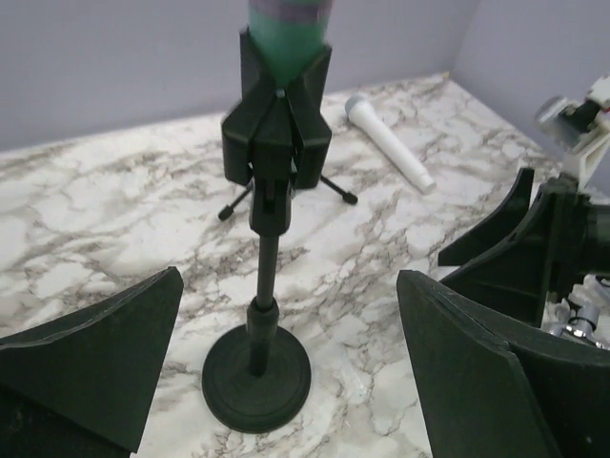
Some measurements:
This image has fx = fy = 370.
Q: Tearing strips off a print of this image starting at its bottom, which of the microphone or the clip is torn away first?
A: The clip
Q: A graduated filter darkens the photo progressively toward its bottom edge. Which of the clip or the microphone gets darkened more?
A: The clip
